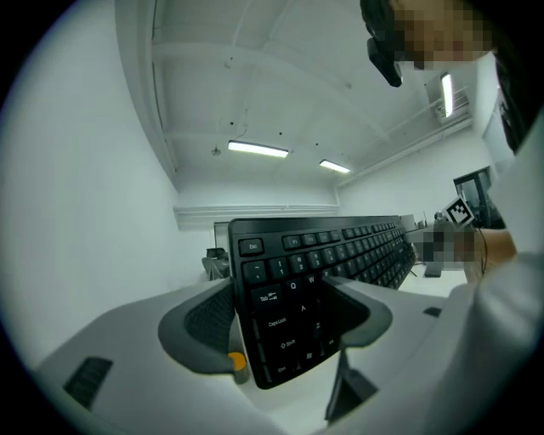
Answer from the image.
Operator: From the camera's viewpoint, is the surface at x=328, y=175 closer in than the surface at x=196, y=257? Yes or no?
Robot: no
Operator: Where in the image can you see a keyboard?
Robot: x=288, y=290
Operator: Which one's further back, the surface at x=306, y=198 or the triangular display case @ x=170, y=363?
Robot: triangular display case not visible
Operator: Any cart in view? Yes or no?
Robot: no
